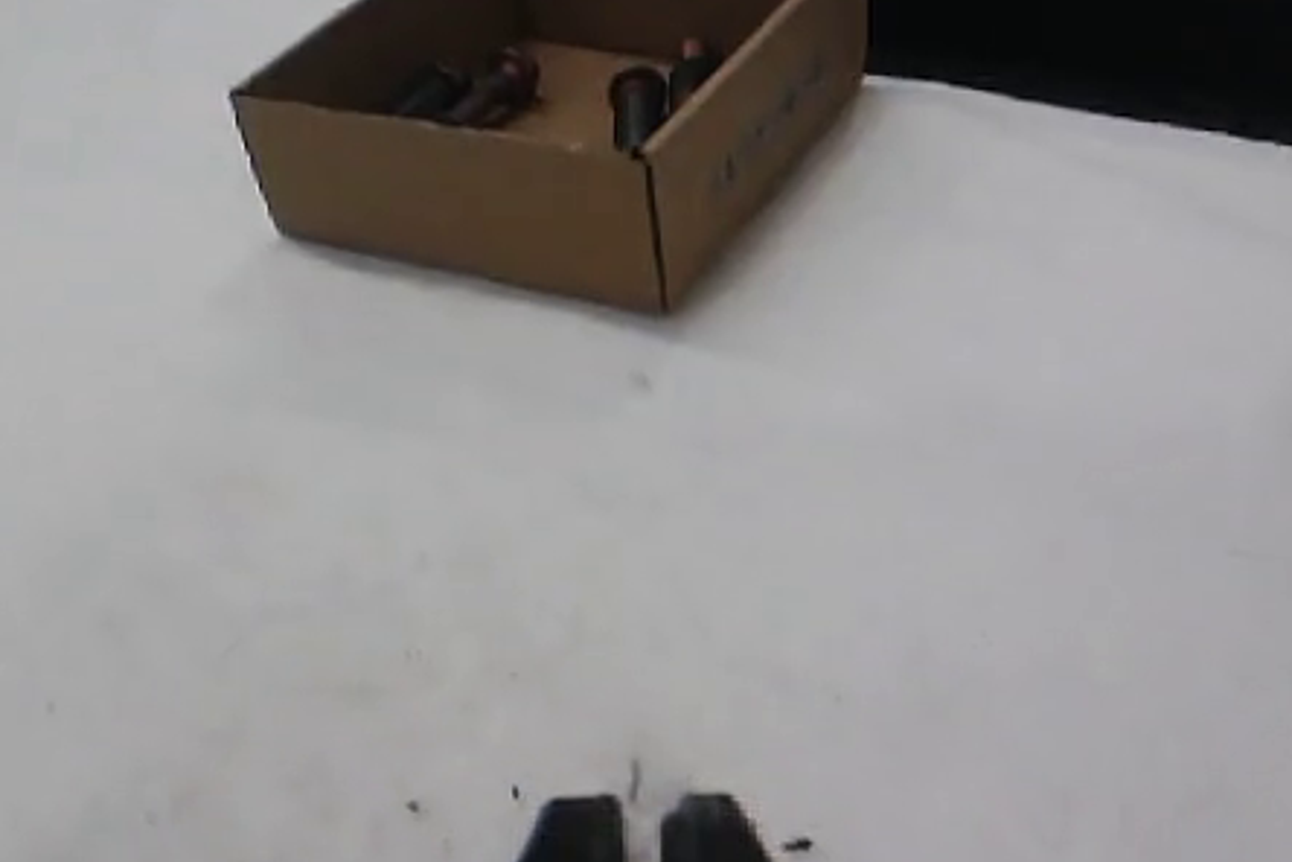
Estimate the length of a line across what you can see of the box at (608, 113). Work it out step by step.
True size ≈ 18.3 cm
Edge pixels: (246, 83), (829, 132)
Size in pixels = √((829 − 246)² + (132 − 83)²) = 585 px
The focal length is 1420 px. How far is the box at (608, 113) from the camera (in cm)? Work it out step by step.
Depth = focal length × true size / size in pixels = 1420 × 18.3 / 585 = 44.4 cm
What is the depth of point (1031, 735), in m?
0.291
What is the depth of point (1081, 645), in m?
0.307
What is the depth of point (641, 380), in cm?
38.8
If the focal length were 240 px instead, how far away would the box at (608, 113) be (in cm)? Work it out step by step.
Depth = focal length × true size / size in pixels = 240 × 18.3 / 585 = 7.5 cm
